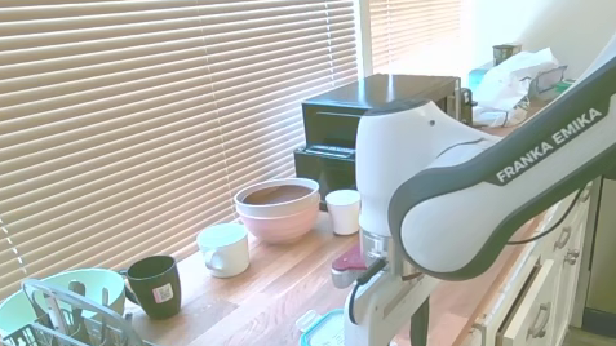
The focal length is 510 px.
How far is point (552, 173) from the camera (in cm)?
36.6
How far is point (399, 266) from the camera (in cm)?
54.4
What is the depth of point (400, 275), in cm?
56.2
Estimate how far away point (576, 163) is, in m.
0.36
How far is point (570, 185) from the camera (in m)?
0.36
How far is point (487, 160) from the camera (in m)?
0.38
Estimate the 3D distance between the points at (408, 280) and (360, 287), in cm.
7.4
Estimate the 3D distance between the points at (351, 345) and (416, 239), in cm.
18.0
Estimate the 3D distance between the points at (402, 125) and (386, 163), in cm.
3.9
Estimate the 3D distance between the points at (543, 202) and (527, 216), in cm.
1.6
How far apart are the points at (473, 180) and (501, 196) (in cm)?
2.5
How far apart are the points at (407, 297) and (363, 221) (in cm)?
10.8
